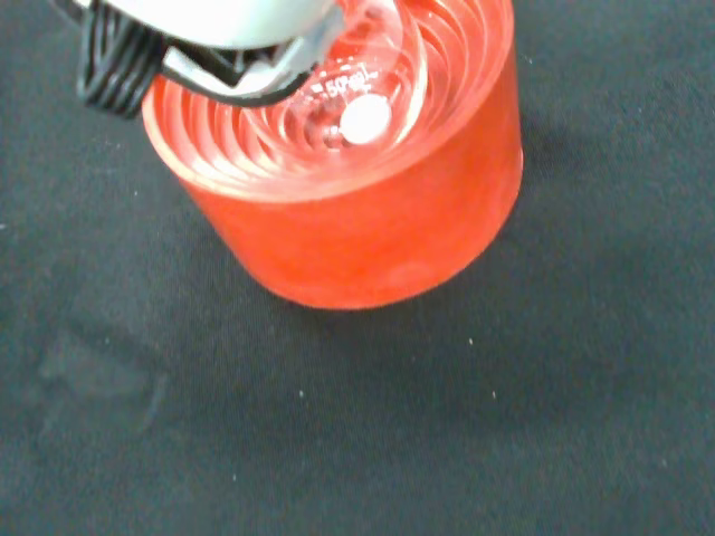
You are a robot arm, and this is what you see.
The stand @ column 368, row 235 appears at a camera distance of 16 centimeters.
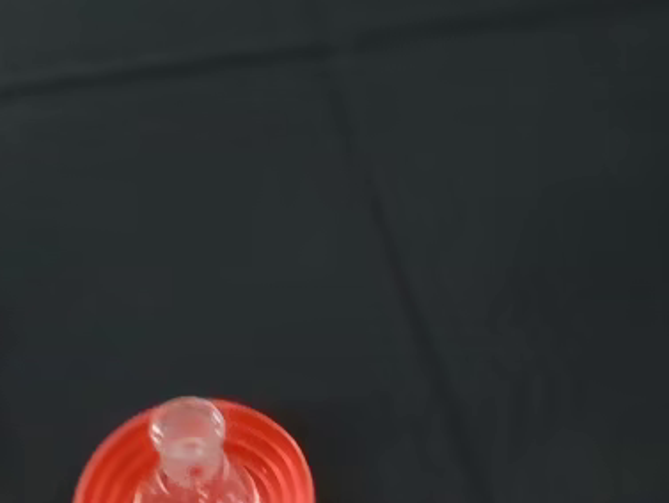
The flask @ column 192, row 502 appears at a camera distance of 40 centimeters.
